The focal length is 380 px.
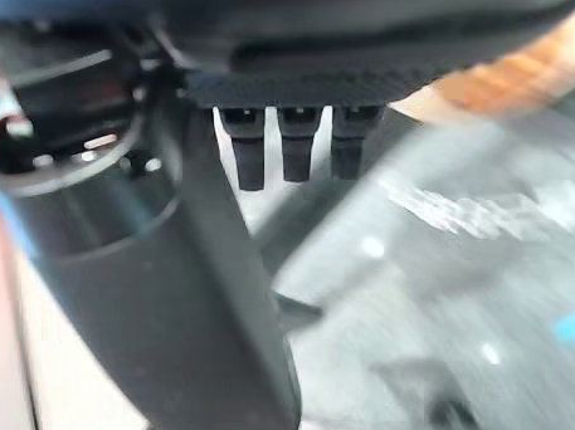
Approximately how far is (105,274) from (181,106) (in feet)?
0.100

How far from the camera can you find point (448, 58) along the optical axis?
0.056 metres

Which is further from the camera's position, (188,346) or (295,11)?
(188,346)

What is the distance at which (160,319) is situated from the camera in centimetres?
6.8

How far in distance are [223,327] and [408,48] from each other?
58 mm

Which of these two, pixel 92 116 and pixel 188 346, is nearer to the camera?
pixel 92 116

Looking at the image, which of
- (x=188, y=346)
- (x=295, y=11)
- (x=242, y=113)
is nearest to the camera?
(x=295, y=11)

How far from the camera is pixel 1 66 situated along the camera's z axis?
4.9cm

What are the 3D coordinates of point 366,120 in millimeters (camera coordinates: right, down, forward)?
(25, -31, 126)

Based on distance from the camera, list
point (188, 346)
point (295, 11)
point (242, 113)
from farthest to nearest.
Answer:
1. point (242, 113)
2. point (188, 346)
3. point (295, 11)

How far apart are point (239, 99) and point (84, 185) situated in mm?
34

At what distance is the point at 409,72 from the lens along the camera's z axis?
0.062 m

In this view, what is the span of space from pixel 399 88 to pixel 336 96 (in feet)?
0.038

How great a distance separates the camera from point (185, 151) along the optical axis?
0.061 meters

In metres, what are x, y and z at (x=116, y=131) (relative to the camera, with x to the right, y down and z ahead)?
(-0.026, -0.013, 0.055)

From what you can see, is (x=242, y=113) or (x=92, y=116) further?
(x=242, y=113)

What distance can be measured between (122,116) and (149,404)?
6.4 cm

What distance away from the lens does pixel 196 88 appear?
0.217 ft

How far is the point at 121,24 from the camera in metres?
0.047

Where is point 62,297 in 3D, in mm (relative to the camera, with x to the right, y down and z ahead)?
(-40, 14, 64)

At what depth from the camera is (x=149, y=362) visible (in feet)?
0.245

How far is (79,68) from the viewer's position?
49 millimetres
